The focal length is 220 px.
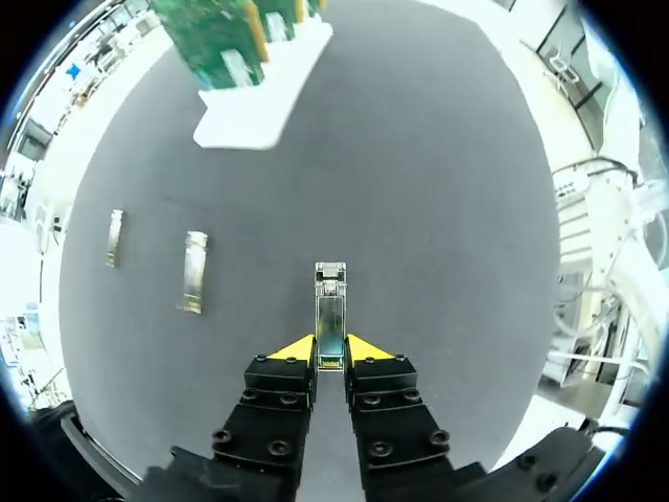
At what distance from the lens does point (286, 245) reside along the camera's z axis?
0.476 ft

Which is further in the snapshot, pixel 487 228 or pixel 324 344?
pixel 487 228

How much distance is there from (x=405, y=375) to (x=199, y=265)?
0.146 metres

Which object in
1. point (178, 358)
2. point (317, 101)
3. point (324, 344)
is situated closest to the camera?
point (324, 344)

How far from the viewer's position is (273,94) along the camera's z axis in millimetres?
156

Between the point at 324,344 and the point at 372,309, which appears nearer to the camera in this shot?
the point at 324,344

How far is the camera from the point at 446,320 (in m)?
0.139

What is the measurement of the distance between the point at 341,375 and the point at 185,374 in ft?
0.420

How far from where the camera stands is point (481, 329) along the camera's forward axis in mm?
137

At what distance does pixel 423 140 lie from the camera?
15.8 centimetres

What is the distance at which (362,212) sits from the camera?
148 millimetres

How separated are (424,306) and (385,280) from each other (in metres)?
0.034

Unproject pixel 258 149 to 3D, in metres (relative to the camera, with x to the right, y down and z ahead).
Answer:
(-0.063, -0.085, 0.155)

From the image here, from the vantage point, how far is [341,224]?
147 mm

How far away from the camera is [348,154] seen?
15.4 cm

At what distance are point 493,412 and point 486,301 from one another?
115 mm

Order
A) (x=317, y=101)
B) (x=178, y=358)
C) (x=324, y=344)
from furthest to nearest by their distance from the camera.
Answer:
(x=317, y=101), (x=178, y=358), (x=324, y=344)

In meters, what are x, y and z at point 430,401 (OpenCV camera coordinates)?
(0.071, 0.111, 0.129)

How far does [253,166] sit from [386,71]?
17.5 cm

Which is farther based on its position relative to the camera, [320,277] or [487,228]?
[487,228]

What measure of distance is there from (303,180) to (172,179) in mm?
127

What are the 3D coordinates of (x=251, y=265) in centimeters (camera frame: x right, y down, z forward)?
(-5.8, 0.7, 14.3)

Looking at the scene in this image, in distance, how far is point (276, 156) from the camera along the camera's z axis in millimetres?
154
